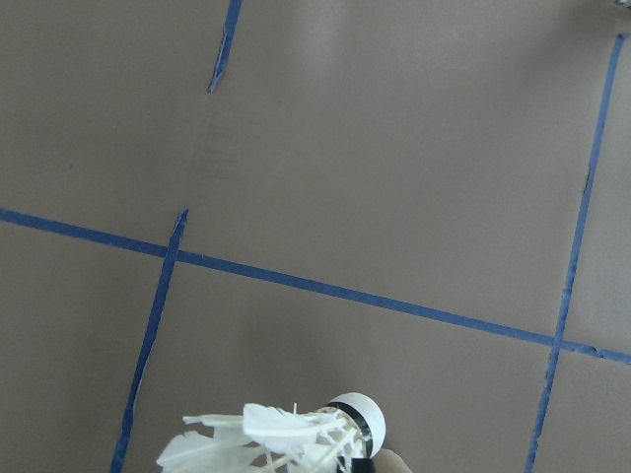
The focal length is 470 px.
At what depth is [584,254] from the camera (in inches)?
19.21

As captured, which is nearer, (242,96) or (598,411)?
(242,96)

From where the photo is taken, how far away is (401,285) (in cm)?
43.6

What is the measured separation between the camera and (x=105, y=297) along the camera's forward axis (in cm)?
37.0

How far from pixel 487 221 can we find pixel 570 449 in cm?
25.8

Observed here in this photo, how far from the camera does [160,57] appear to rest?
0.38 m

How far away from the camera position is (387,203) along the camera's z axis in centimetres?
43.1

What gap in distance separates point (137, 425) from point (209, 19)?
1.120ft

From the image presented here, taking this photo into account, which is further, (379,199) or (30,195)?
(379,199)

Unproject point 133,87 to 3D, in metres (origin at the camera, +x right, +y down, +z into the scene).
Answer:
(-0.146, -0.128, 0.374)

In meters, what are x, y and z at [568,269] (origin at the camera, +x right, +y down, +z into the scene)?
(0.264, 0.025, 0.483)

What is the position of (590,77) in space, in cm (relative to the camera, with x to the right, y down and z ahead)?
(29.1, -17.9, 49.1)

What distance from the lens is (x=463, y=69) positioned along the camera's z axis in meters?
0.45

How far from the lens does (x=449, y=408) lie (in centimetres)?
45.0

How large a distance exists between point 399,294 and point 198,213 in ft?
0.65

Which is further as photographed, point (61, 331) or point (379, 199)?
point (379, 199)

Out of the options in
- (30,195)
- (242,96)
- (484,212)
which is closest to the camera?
(30,195)

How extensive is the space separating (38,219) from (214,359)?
0.18 meters

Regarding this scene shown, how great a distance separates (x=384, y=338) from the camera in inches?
17.00

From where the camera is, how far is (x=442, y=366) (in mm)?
447

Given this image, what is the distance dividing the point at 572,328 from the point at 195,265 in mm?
387

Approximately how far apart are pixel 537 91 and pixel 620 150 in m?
0.12

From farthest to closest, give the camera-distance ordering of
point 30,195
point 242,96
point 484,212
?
point 484,212, point 242,96, point 30,195
